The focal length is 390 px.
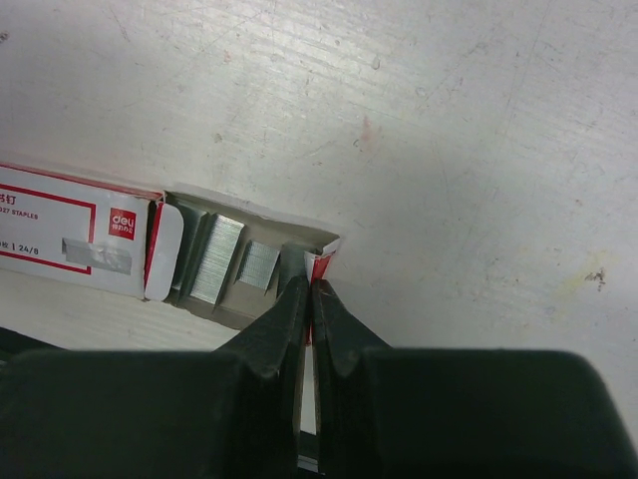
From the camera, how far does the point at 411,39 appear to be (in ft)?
0.417

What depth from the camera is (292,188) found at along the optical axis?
0.142 meters

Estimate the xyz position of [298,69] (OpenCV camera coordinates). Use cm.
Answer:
(-0.6, -5.7, 13.1)

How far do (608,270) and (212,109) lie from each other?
0.154m

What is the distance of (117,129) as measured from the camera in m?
0.140

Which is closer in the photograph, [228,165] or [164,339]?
[228,165]

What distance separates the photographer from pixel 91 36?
13.2 cm

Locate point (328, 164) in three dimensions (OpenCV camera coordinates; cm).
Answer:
(0.4, -2.6, 13.9)

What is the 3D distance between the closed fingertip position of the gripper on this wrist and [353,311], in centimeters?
2.0

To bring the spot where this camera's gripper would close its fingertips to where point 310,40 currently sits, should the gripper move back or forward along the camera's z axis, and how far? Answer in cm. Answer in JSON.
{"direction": "back", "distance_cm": 2.0}

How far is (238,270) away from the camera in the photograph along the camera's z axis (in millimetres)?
147

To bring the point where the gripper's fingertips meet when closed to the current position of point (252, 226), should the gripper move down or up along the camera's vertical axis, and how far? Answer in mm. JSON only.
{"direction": "up", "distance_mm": 23}

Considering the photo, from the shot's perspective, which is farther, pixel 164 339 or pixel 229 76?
pixel 164 339

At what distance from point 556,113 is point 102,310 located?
0.607ft

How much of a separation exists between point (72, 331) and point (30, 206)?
5.6cm

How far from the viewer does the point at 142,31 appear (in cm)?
13.1

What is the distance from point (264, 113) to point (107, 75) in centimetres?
5.7

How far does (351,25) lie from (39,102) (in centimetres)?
11.3

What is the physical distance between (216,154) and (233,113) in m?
0.016

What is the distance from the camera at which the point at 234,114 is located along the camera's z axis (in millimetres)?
136

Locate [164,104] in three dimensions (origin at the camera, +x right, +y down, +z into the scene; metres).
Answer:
(-0.053, -0.047, 0.137)

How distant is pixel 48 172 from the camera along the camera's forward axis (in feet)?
0.475

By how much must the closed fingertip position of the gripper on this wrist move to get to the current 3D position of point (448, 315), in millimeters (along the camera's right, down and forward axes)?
(53, 11, 1)

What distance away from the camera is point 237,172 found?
141 millimetres

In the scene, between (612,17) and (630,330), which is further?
(630,330)
